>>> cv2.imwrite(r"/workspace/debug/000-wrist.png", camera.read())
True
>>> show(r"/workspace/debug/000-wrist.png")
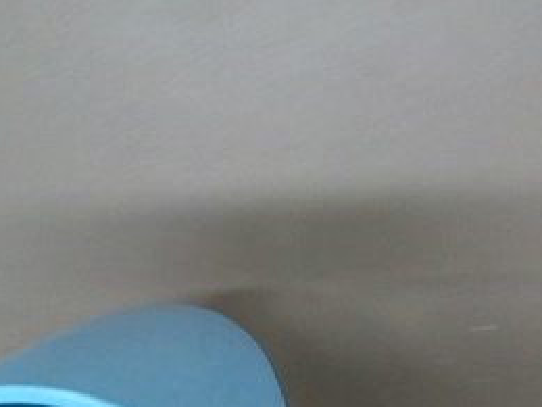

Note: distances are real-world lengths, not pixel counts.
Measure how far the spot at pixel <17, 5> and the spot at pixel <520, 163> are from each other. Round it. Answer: approx. 17 centimeters
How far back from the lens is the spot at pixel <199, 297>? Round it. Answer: approx. 28 centimeters
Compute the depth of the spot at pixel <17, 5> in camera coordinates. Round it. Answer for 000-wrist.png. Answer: approx. 27 centimeters
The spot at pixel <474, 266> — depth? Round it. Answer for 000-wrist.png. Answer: approx. 27 centimeters
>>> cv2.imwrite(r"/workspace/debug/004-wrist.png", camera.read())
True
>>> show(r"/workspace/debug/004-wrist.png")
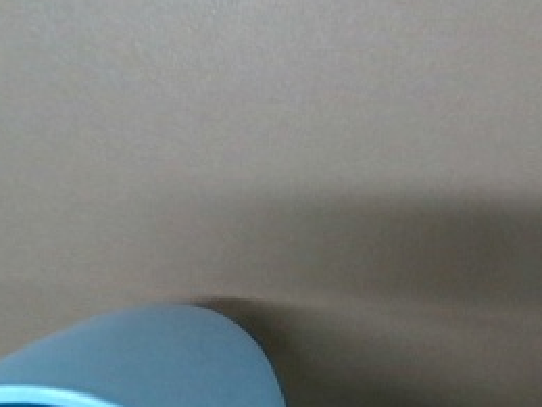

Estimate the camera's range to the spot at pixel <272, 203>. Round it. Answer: approx. 24 centimeters
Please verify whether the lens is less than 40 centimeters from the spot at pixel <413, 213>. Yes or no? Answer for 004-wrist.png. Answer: yes
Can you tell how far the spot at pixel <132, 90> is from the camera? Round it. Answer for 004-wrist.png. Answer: approx. 24 centimeters
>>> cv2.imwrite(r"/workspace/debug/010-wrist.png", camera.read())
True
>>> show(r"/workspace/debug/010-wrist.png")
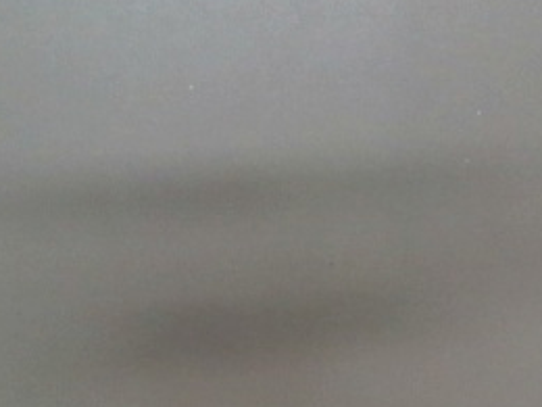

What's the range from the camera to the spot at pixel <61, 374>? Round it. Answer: approx. 59 centimeters
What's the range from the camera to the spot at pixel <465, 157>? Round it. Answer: approx. 56 centimeters
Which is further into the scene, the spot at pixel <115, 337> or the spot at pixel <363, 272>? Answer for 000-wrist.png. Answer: the spot at pixel <363, 272>
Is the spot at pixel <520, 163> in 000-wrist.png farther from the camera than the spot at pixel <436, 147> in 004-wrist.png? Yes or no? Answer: yes
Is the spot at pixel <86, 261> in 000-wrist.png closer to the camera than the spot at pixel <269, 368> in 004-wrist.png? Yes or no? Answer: no
